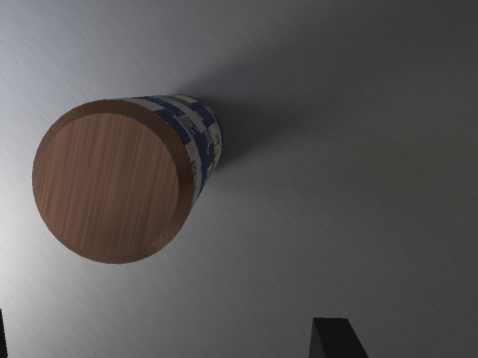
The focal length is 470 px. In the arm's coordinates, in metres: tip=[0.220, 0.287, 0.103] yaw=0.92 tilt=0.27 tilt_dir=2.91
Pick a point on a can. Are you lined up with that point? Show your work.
Can: pixel (125, 173)
Going straight down, the gripper lands at: (217, 189)
Error right in the picture ≈ -0.018 m
Error up in the picture ≈ 0.033 m
Picture right, in the arm's axes = (cos(yaw), sin(yaw)) = (cos(0.92), sin(0.92)) = (0.606, 0.796)
Picture up, in the arm's axes = (-sin(yaw), cos(yaw)) = (-0.796, 0.606)
Move = error right × picture right + error up × picture up = -0.018 × (0.606, 0.796) + 0.033 × (-0.796, 0.606) = (-0.037, 0.006) m
Target = tip + move = (0.220, 0.287) + (-0.037, 0.006) = (0.183, 0.293) m
Length of the move = √((-0.037)² + 0.006²) = 0.037 m
Lined up (within 0.02 m)? 0.037 ≥ 0.02, so no
